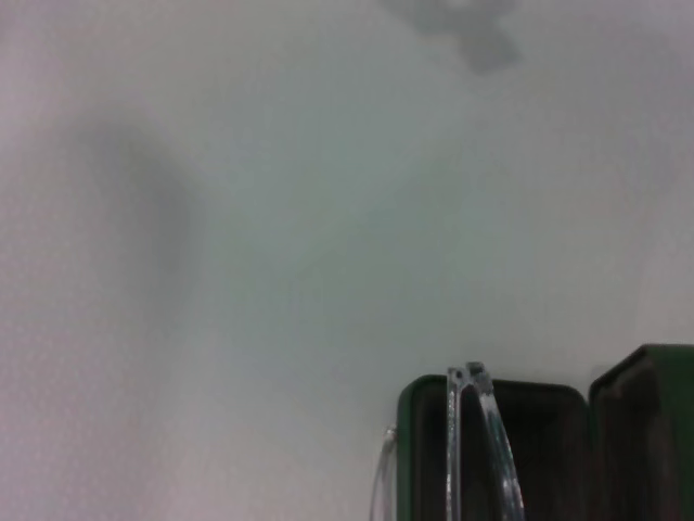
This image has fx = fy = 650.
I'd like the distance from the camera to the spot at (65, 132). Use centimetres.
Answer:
About 26.9 centimetres
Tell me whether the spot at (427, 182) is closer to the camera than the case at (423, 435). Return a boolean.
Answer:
False
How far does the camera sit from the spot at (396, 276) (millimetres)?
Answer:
About 268 millimetres
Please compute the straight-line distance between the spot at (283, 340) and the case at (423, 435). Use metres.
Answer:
About 0.063 metres
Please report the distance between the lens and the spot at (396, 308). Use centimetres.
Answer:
About 26.3 centimetres
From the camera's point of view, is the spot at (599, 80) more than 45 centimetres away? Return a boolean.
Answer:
False
